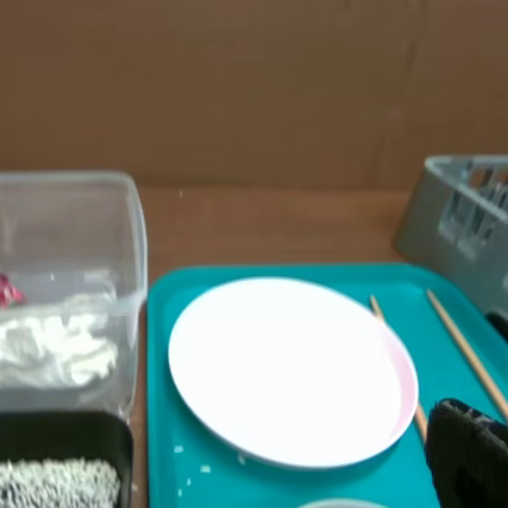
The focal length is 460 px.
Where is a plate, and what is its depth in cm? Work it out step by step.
Location: (291, 366)
Edges: (170, 342), (415, 404)
Size in the image = sqrt((415 - 170)^2 + (404 - 342)^2) = 253 px
Real size: about 18.2 cm
Distance from the camera = focal length * real size / size in the image = 460 * 18.2 / 253 = 33.1 cm
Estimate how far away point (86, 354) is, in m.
0.313
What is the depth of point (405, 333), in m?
0.409
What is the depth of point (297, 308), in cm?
41.5
